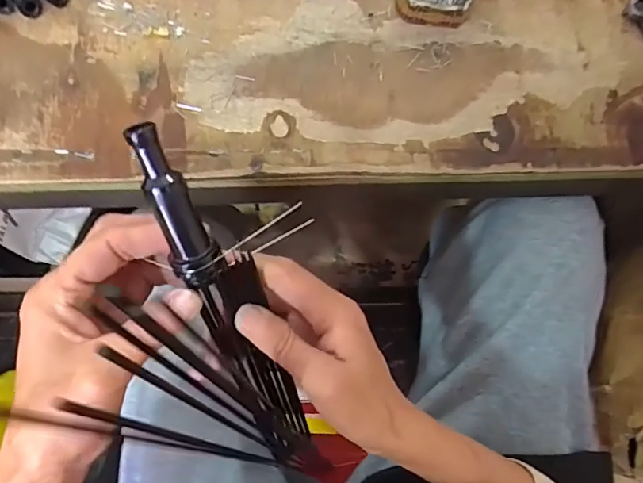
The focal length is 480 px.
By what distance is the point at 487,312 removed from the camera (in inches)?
16.79

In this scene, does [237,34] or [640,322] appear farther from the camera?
[640,322]

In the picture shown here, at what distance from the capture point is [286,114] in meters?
0.398

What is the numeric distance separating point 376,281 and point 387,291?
33mm

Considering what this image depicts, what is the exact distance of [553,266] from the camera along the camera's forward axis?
402 mm

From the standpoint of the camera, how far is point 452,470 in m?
0.285

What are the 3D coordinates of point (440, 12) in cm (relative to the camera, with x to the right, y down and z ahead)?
(9.2, -17.4, 41.0)

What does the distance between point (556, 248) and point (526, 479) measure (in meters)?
0.189

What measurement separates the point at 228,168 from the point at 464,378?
267 millimetres

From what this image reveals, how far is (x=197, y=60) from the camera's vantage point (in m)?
0.410

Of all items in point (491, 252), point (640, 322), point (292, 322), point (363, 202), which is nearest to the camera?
point (292, 322)

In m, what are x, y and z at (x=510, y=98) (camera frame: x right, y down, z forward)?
(0.149, -0.108, 0.406)

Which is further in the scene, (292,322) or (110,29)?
(110,29)

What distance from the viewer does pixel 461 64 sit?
0.415 metres

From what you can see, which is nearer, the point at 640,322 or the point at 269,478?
the point at 269,478

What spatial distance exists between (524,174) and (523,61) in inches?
3.75

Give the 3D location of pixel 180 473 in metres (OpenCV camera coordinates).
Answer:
(-0.121, 0.201, 0.389)

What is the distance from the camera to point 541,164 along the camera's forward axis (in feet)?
1.279

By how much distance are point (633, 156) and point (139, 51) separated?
15.59 inches

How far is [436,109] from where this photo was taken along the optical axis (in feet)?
1.323

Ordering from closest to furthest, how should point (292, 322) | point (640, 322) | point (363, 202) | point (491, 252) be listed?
point (292, 322) → point (491, 252) → point (640, 322) → point (363, 202)

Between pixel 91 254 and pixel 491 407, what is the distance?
348mm

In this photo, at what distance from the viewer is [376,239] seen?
3.577 feet
